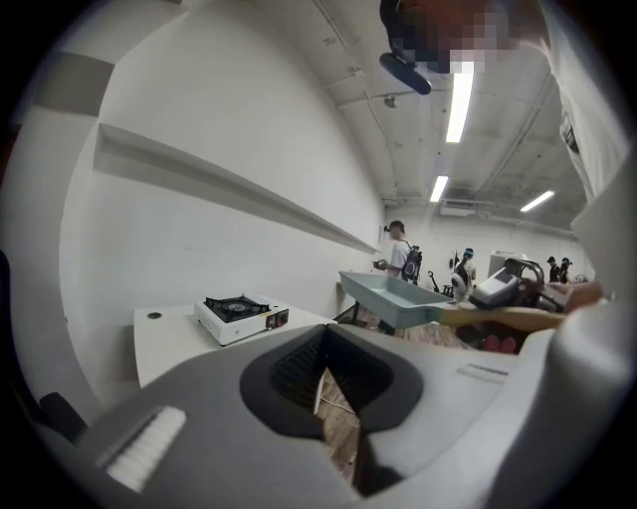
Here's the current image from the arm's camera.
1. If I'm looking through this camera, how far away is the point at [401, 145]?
230.3 centimeters.
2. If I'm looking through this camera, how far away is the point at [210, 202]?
73.8 centimeters.
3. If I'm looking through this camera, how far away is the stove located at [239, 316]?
46.8 centimeters.
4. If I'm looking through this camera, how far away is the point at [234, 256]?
92.5 centimeters.
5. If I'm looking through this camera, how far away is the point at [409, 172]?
305.5 centimeters.
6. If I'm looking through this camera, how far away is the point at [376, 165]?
293.0 centimeters.
